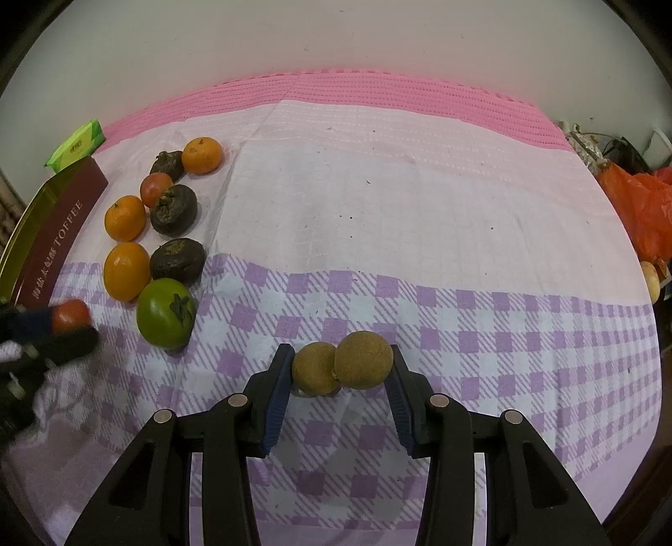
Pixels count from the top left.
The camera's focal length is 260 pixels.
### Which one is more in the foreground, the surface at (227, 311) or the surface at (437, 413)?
The closer one is the surface at (437, 413).

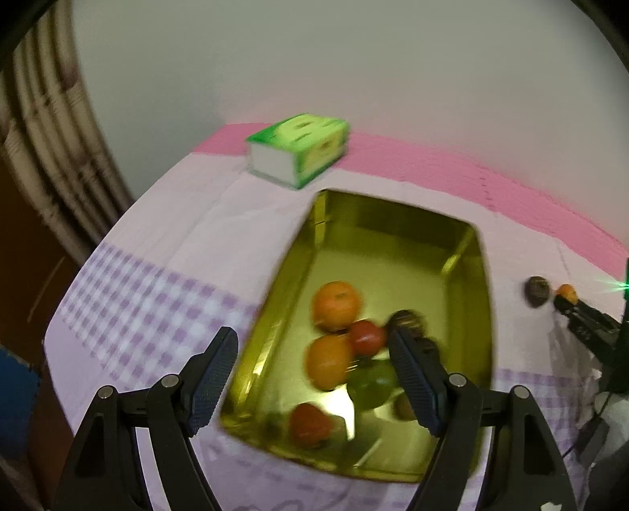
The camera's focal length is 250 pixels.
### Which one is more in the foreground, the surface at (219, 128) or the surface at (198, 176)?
The closer one is the surface at (198, 176).

